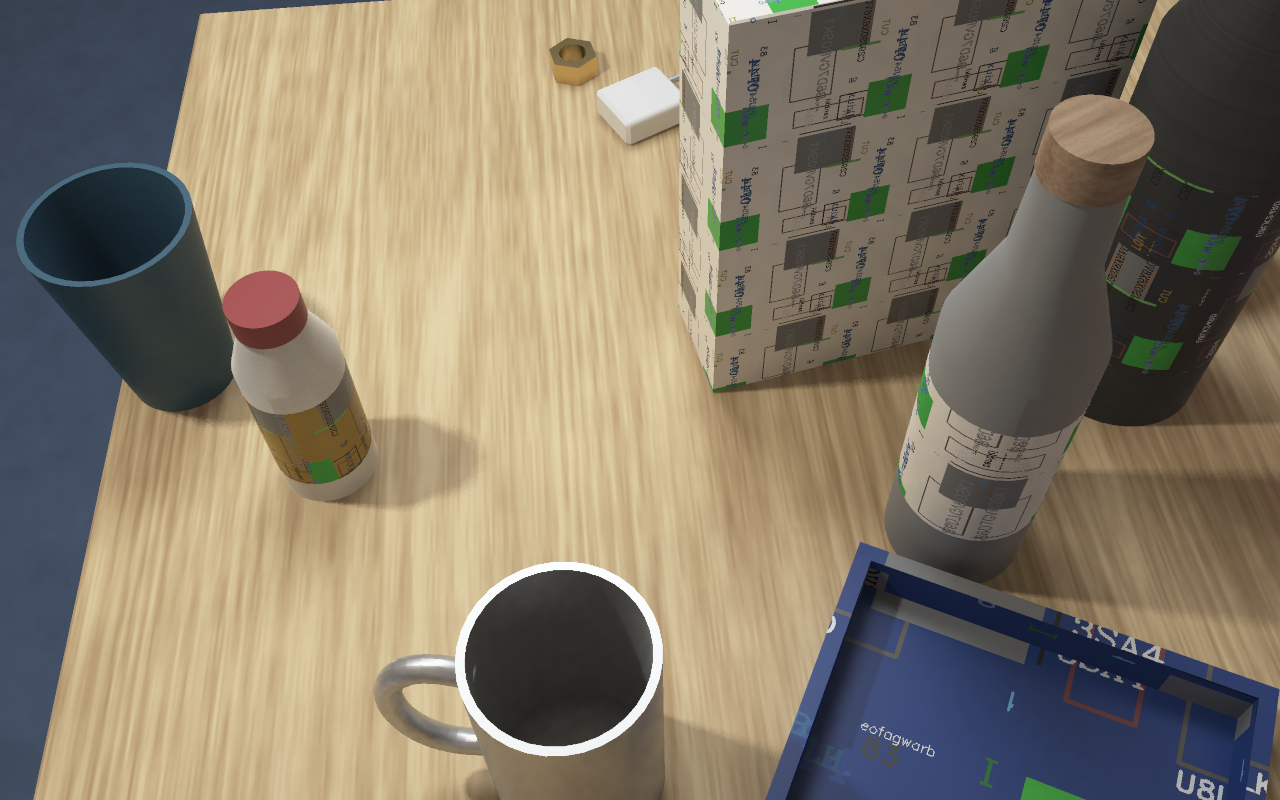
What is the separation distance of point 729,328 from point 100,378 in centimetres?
112.6

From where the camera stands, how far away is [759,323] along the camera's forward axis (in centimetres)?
54.7

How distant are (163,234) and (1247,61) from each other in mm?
459

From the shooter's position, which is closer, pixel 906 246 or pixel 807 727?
pixel 807 727

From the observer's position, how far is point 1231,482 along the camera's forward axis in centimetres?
54.5

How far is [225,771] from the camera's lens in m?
0.477

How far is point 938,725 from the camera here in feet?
1.569

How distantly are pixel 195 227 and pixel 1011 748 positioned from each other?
405 mm

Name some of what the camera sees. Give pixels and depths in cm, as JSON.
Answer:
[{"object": "bottle", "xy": [1018, 352], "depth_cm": 39.7}, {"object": "cup", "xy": [144, 305], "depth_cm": 51.1}]

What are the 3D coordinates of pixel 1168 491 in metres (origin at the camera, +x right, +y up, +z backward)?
(0.240, -0.042, -0.543)

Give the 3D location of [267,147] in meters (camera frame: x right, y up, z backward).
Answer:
(-0.216, 0.146, -0.692)

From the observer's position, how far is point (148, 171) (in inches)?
20.94

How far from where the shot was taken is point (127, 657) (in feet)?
1.663

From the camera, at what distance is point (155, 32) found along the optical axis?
5.985 ft

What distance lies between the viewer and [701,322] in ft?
1.860

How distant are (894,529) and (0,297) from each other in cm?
136.9

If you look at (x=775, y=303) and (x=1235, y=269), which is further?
(x=775, y=303)

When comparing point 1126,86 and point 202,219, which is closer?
point 202,219
